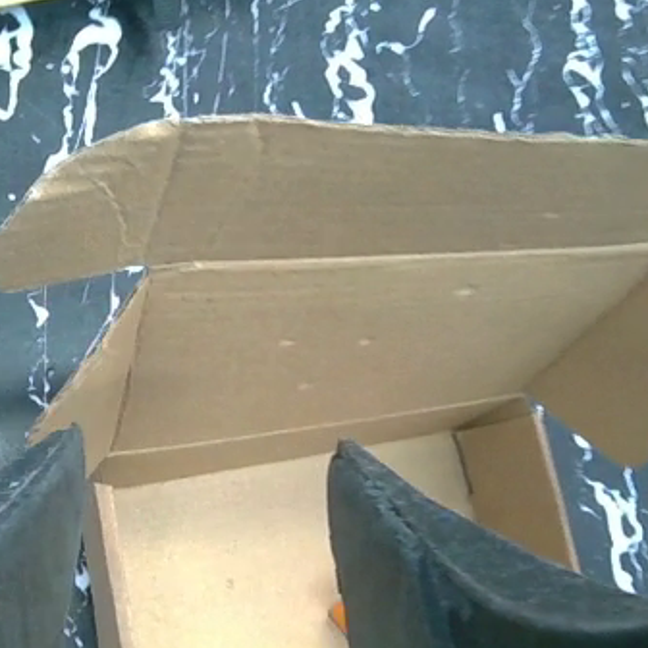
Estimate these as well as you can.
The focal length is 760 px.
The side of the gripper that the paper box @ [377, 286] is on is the right.
